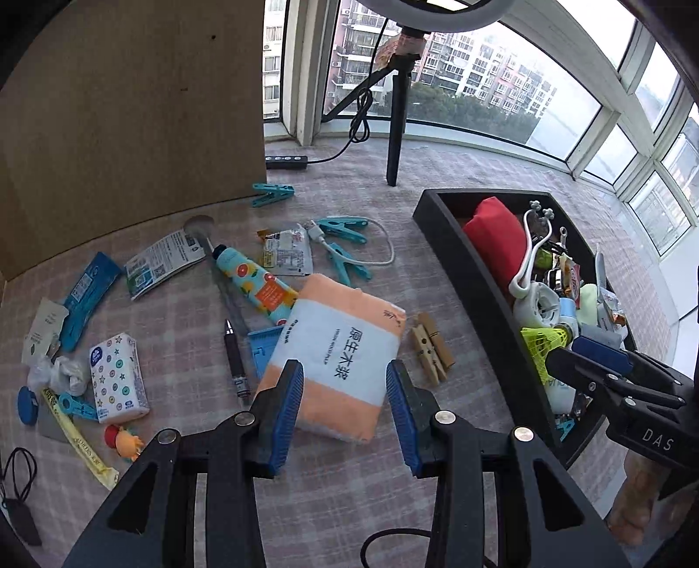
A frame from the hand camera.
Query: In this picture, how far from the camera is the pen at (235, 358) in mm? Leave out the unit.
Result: 209
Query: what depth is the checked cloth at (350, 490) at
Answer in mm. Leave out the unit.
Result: 178
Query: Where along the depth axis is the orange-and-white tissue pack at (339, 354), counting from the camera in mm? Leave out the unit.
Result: 178
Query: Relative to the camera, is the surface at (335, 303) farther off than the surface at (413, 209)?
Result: No.
